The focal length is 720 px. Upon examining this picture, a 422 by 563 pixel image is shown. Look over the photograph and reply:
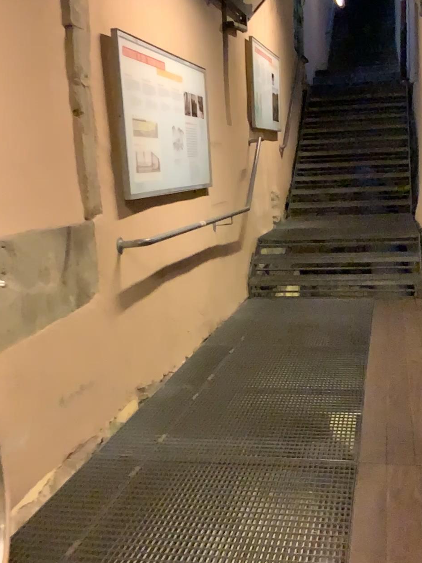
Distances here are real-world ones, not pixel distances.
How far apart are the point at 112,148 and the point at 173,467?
1781 millimetres

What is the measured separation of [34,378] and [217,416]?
109cm

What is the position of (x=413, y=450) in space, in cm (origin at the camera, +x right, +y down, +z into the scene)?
(90, 75, 311)

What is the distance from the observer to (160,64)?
4658 mm

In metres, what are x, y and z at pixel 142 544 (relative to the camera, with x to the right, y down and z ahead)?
(-0.24, 0.91, 2.48)

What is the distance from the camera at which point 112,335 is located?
12.8ft

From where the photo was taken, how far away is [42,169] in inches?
129

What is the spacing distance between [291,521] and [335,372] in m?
1.81

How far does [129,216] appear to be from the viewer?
4158 mm

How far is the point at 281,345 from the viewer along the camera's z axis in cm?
496

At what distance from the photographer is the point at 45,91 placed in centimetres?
333

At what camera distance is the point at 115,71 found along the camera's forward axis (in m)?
3.96

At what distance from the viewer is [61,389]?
10.7ft

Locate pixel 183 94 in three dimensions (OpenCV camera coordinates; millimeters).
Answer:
(-187, -1293, 5050)

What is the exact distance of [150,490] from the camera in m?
2.91
